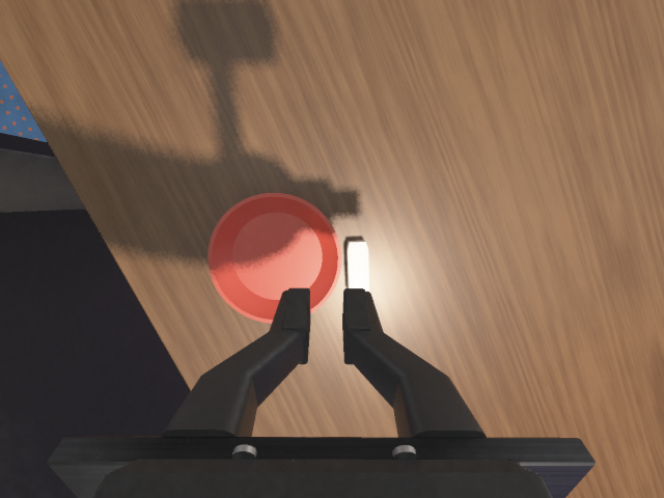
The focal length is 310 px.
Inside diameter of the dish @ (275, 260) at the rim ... 3.7 in
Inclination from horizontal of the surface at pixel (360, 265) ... 0 degrees
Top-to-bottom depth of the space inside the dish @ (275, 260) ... 0.5 in
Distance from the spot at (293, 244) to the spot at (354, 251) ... 1.9 in
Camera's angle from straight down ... 9 degrees
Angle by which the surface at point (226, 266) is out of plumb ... 44 degrees
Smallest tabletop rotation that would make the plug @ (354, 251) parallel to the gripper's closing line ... 86 degrees
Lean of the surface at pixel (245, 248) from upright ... 90 degrees
